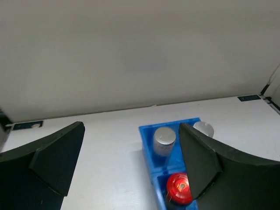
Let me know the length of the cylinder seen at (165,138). 8 centimeters
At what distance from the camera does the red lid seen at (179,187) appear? 37 centimeters
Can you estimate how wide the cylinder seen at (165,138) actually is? 6 centimeters
